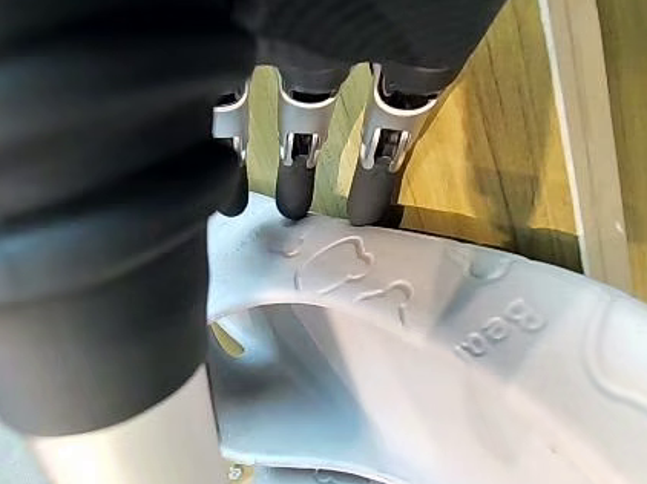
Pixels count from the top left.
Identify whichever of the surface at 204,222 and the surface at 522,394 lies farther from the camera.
surface at 522,394
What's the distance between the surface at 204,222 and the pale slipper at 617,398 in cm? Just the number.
9.7
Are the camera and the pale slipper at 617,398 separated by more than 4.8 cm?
yes
